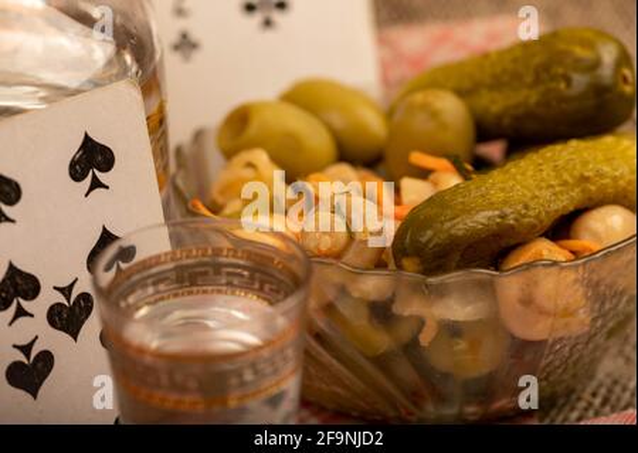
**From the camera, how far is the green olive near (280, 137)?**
393 millimeters

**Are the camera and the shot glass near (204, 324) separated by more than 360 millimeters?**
No

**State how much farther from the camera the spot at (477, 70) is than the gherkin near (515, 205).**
72 millimeters

